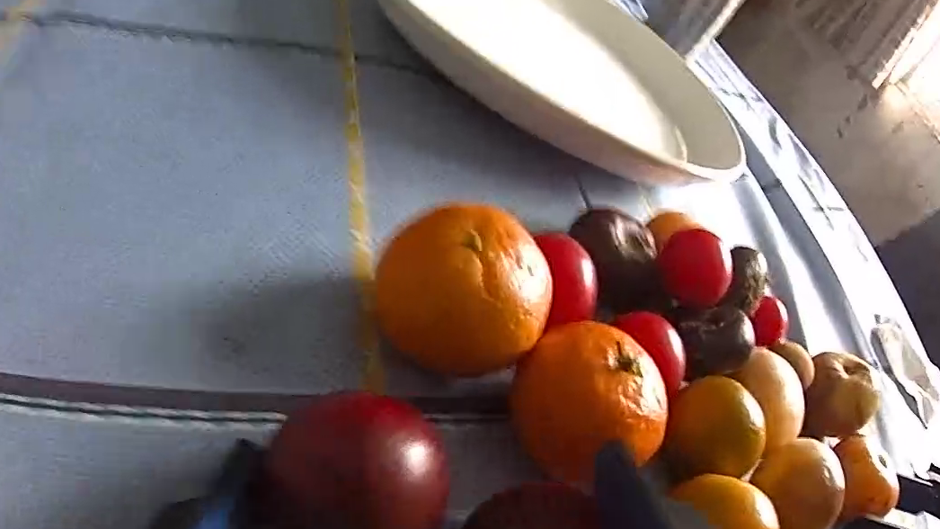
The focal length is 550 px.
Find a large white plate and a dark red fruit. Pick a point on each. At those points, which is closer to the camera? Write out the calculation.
Large white plate: at (536, 45), depth ≈ 31.0 cm
Dark red fruit: at (357, 471), depth ≈ 9.8 cm
Depths: 9.8 < 31.0
Answer: dark red fruit
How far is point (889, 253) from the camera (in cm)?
87.6
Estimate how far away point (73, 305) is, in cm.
12.2
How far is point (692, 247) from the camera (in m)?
0.183
